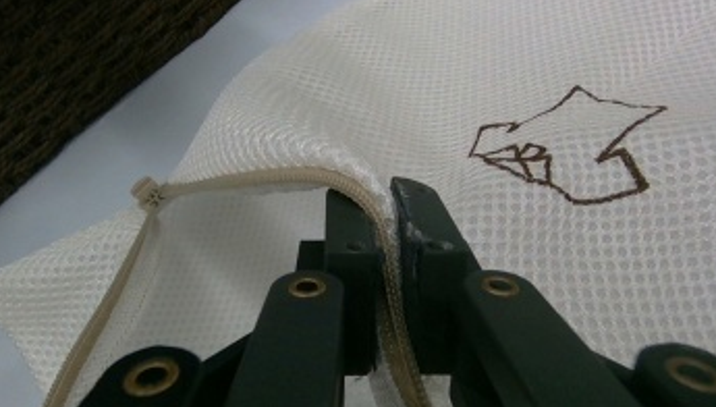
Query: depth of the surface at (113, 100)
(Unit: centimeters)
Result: 28.7 centimeters.
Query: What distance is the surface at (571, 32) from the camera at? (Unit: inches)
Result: 8.1 inches.
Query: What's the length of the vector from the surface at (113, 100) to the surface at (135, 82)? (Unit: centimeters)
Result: 1.9 centimeters.
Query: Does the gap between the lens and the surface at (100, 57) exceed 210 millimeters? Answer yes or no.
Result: Yes.
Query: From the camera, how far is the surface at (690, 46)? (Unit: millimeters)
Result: 185 millimeters.
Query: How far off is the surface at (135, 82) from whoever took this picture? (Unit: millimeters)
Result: 289 millimeters.
